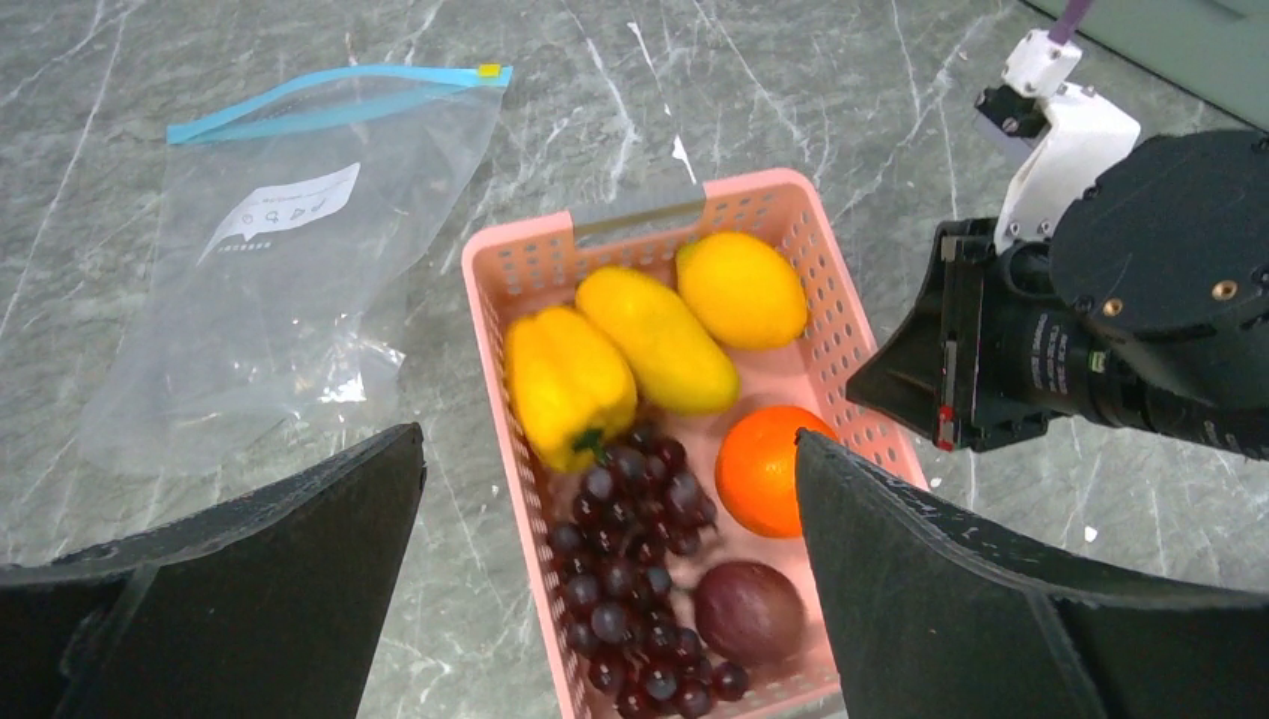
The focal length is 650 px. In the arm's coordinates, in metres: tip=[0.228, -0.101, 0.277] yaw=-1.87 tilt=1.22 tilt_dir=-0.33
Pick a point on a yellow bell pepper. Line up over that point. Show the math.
Yellow bell pepper: pixel (566, 370)
Where the gripper would land: (588, 524)
Offset right in the picture ~ -0.014 m
Offset up in the picture ~ 0.080 m
Picture right, in the arm's axes = (cos(yaw), sin(yaw)) = (cos(-1.87), sin(-1.87)) = (-0.295, -0.956)
Picture up, in the arm's axes = (-sin(yaw), cos(yaw)) = (0.956, -0.295)
Move = offset right * picture right + offset up * picture up = -0.014 * (-0.295, -0.956) + 0.080 * (0.956, -0.295) = (0.081, -0.010) m
Goal = tip + move = (0.228, -0.101) + (0.081, -0.010) = (0.309, -0.111) m
Length of the move = sqrt(0.081**2 + (-0.010)**2) = 0.082 m
Lined up before moving (within 0.02 m)? 0.082 >= 0.02, so no
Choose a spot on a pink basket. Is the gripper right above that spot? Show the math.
Pink basket: pixel (526, 262)
Where the gripper would land: (588, 524)
Offset right in the picture ~ -0.042 m
Offset up in the picture ~ 0.148 m
Picture right, in the arm's axes = (cos(yaw), sin(yaw)) = (cos(-1.87), sin(-1.87)) = (-0.295, -0.956)
Picture up, in the arm's axes = (-sin(yaw), cos(yaw)) = (0.956, -0.295)
Move = offset right * picture right + offset up * picture up = -0.042 * (-0.295, -0.956) + 0.148 * (0.956, -0.295) = (0.154, -0.004) m
Goal = tip + move = (0.228, -0.101) + (0.154, -0.004) = (0.382, -0.105) m
Length of the move = sqrt(0.154**2 + (-0.004)**2) = 0.154 m
Lined up (within 0.02 m)? 0.154 >= 0.02, so no
